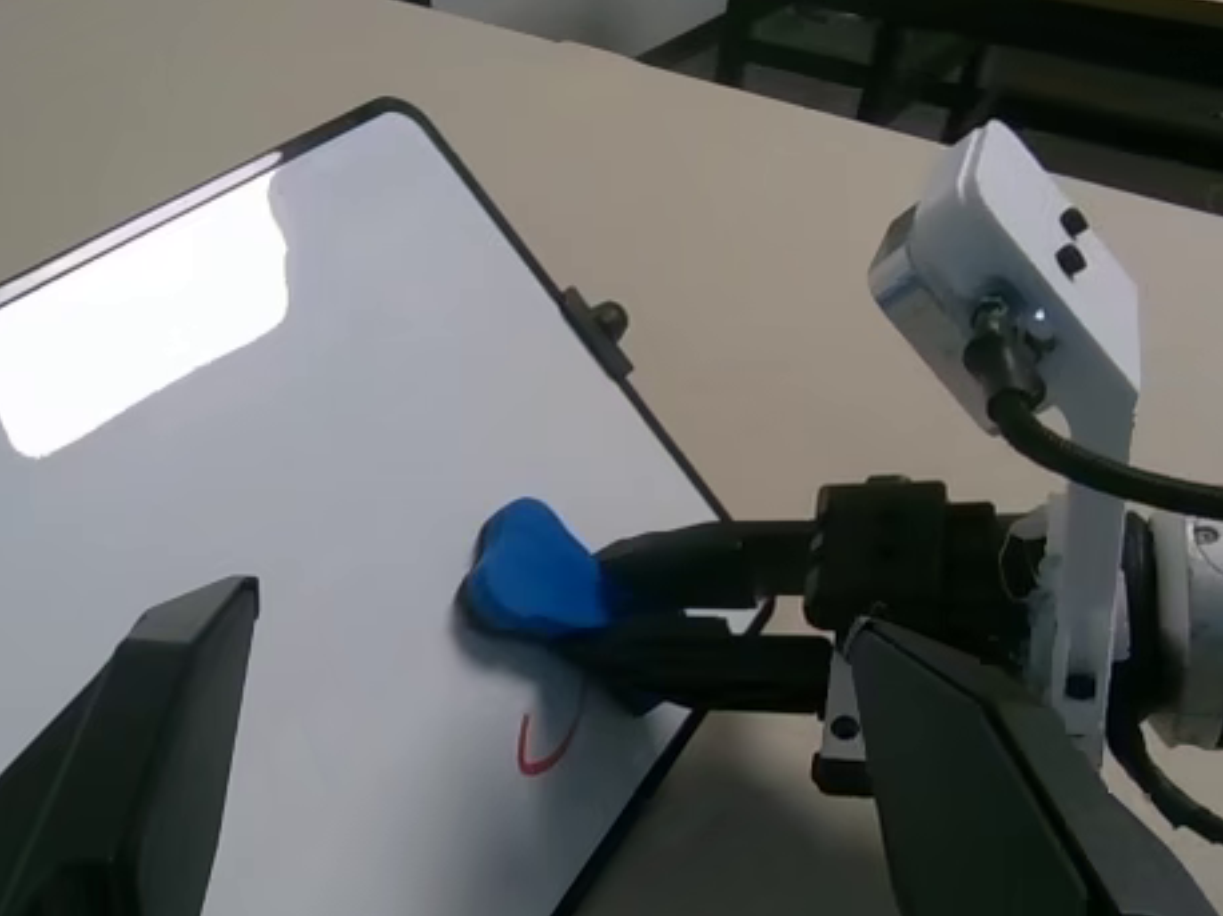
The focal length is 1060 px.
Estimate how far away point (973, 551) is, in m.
0.251
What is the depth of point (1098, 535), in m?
0.205
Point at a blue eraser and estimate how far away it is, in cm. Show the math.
Location: (535, 586)
Endpoints: (482, 534), (580, 632)
Size in the image = sqrt((580 - 482)^2 + (632 - 534)^2) = 139 px
Actual size ≈ 4.1 cm
Distance from the camera = focal length * actual size / size in the image = 1060 * 4.1 / 139 = 31.3 cm
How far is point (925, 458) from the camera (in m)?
0.419
